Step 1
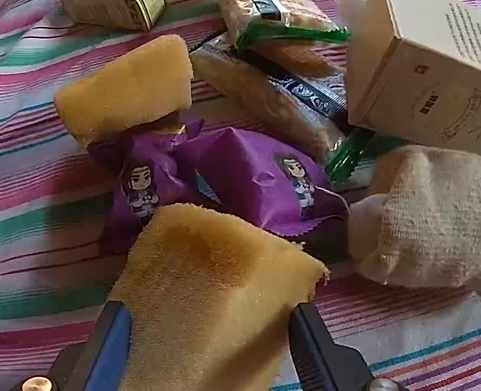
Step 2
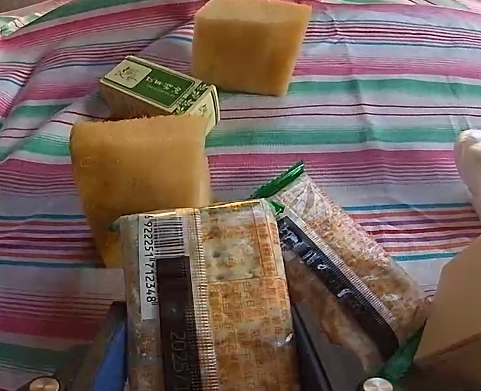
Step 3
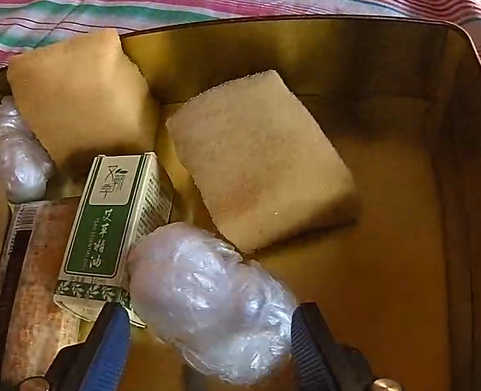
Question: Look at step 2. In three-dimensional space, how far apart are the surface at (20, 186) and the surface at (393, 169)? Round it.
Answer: Around 9in.

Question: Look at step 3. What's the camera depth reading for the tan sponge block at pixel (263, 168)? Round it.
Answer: Close to 6in.

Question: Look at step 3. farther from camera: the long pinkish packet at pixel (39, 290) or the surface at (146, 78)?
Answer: The surface at (146, 78) is the more distant one.

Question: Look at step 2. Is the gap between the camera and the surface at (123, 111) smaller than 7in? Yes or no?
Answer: No

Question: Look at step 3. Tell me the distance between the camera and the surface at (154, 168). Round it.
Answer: Estimated at 7in.

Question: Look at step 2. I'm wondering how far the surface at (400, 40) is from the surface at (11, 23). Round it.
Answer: About 15in, straight-line.

